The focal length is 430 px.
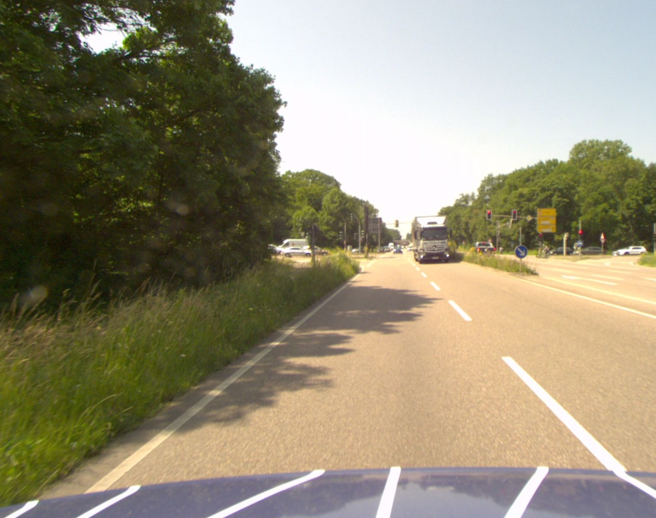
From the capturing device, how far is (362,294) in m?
14.9

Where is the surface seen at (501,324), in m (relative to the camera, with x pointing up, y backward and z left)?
(-1.33, -8.45, -3.59)

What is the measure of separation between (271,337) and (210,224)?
34.8ft

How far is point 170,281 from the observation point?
18667mm

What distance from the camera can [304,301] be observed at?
11383mm

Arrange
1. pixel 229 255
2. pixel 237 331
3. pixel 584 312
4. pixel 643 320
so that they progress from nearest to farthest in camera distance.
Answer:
pixel 237 331
pixel 643 320
pixel 584 312
pixel 229 255

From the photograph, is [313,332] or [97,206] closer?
[313,332]

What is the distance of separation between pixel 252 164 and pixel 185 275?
858 centimetres

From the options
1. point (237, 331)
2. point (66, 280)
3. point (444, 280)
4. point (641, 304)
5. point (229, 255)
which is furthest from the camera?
point (229, 255)

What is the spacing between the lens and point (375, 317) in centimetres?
1008

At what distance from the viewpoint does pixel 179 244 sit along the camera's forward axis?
68.5 feet

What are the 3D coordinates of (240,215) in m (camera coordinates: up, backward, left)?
(1.90, -19.61, 3.57)

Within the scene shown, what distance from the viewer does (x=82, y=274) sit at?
14720 mm

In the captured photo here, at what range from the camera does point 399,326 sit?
29.2 ft

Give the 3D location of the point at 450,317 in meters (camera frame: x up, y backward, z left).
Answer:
(-1.33, -9.69, -2.87)

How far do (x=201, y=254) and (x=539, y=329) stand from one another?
1642cm

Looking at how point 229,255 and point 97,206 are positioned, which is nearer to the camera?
point 97,206

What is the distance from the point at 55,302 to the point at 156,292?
17.4 ft

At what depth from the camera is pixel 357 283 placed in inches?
740

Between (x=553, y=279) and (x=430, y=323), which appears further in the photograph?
(x=553, y=279)

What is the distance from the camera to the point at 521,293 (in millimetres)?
13336

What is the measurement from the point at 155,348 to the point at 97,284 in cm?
1110

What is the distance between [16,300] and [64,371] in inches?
435
